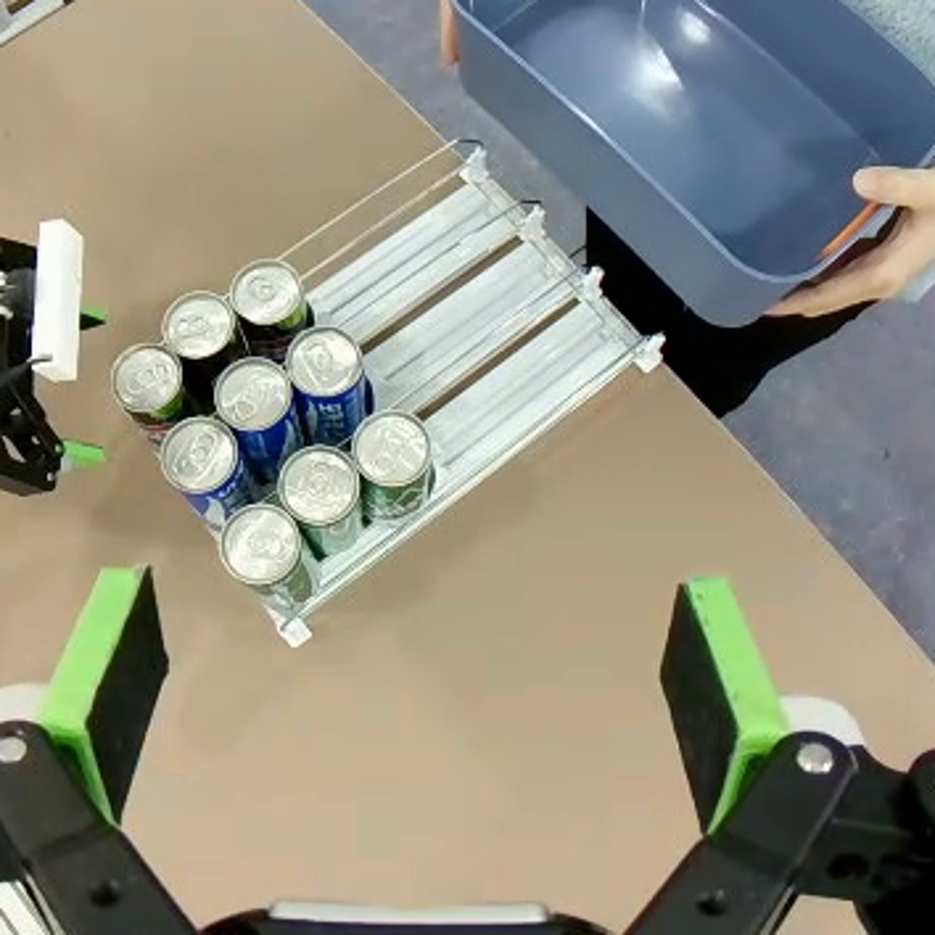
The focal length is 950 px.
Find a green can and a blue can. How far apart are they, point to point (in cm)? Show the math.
Green can: at (389, 447), depth ≈ 60.6 cm
Blue can: at (326, 363), depth ≈ 63.0 cm
Gap across the image ≈ 6.8 cm
Depth gap = 63.0 - 60.6 = 2.4 cm
Total distance = √(gap across the image² + depth gap²) = √(6.8² + 2.4²) = 7.2 cm
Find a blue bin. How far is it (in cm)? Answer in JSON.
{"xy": [672, 64], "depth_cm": 63.3}
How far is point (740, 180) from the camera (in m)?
0.592
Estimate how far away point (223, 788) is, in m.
0.648
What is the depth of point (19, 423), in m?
0.509
